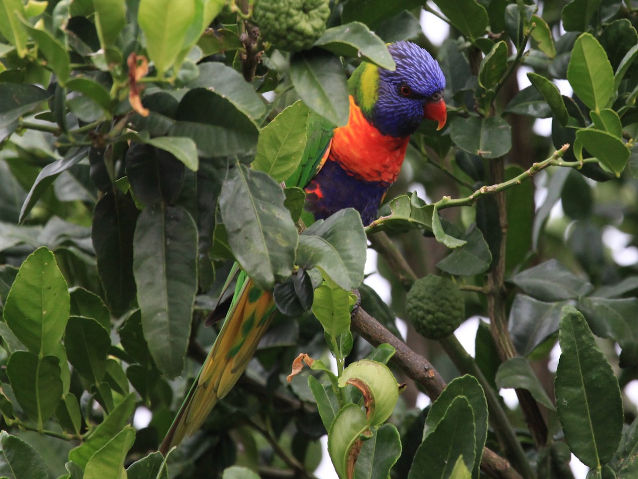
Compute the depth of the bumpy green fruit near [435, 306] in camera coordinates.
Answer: 58.1 cm.
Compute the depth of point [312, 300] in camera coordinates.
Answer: 47.0 cm.
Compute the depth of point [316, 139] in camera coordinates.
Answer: 68.1 cm.
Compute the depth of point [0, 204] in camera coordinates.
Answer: 67.7 cm.
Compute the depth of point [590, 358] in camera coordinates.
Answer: 46.3 cm.
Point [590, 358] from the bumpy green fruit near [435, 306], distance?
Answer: 13.2 cm.
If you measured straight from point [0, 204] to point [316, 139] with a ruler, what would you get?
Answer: 21.1 cm.
